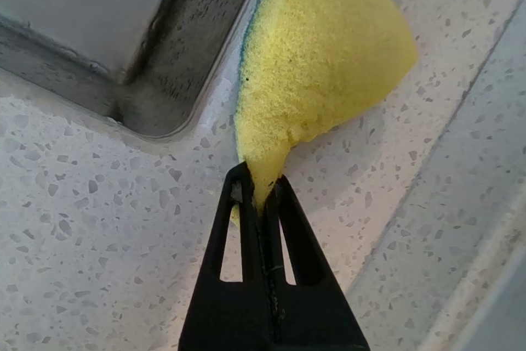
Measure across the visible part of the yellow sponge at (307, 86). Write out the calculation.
True span ≈ 4.6 cm
Opposite edges: (250, 25), (342, 123)
Span in pixels = √((342 - 250)² + (123 - 25)²) = 134 px
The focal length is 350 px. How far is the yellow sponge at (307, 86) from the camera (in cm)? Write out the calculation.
Depth = focal length × true span / span in pixels = 350 × 4.6 / 134 = 12.0 cm
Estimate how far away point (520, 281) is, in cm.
11.3
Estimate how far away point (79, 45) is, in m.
0.29
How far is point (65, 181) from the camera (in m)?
0.12
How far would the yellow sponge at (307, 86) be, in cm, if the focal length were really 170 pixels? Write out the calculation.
Depth = focal length × true span / span in pixels = 170 × 4.6 / 134 = 5.8 cm
